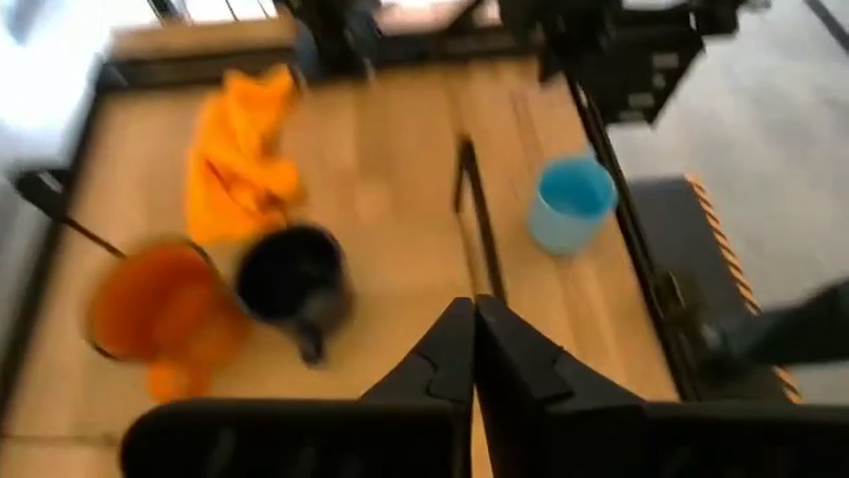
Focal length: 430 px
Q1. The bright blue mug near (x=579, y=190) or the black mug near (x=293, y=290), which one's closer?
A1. the black mug

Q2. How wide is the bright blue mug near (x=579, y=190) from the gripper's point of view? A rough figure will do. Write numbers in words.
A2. eight centimetres

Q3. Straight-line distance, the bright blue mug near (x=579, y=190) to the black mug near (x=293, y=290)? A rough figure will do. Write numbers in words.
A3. thirty-three centimetres

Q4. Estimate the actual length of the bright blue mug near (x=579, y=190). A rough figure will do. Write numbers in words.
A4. eleven centimetres

